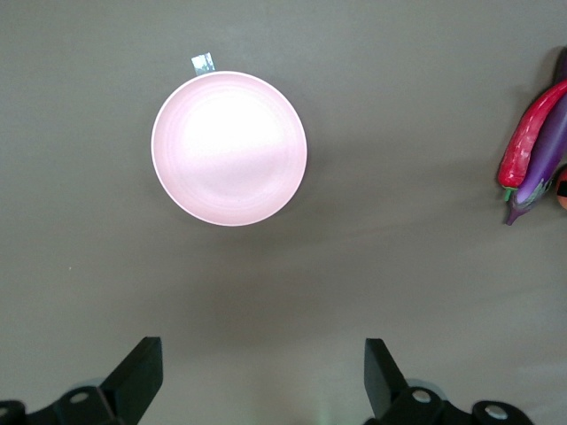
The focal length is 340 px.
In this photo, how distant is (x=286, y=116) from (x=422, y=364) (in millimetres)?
486

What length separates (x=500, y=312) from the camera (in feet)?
1.894

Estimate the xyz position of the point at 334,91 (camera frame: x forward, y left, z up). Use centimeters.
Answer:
(44.9, -6.3, 16.4)

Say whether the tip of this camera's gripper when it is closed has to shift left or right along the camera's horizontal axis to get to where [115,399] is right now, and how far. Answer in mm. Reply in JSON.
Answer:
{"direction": "left", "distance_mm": 46}

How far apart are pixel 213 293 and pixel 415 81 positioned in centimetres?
41.9

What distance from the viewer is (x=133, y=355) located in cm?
13.1

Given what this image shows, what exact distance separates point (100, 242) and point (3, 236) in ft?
0.439

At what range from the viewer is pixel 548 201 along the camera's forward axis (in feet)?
1.701

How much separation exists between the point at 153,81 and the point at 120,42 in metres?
0.056

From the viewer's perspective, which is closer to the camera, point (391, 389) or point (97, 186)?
point (391, 389)

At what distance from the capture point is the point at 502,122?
1.560 feet

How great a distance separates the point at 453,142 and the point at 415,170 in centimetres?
6.4

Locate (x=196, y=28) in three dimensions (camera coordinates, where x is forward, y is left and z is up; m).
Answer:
(0.416, 0.110, 0.229)

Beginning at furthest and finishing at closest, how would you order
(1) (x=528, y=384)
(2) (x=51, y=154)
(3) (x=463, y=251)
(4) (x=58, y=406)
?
(1) (x=528, y=384)
(3) (x=463, y=251)
(2) (x=51, y=154)
(4) (x=58, y=406)

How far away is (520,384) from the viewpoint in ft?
2.078

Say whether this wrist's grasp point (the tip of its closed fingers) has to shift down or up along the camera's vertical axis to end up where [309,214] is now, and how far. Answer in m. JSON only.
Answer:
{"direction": "up", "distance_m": 0.065}

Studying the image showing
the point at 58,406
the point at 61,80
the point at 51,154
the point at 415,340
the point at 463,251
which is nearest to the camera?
the point at 58,406

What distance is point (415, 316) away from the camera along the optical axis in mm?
569

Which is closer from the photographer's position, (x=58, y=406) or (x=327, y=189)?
(x=58, y=406)

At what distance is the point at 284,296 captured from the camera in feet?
1.778

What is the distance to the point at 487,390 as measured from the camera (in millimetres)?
633

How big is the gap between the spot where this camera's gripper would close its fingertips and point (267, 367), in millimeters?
465

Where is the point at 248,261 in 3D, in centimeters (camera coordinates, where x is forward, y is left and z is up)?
(51.9, 5.7, -6.8)

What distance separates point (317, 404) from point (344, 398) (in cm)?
4.9

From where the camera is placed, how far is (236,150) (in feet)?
1.516

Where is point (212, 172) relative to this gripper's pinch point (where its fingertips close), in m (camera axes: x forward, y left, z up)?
(0.306, 0.091, 0.123)

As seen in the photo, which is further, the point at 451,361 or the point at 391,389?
the point at 451,361
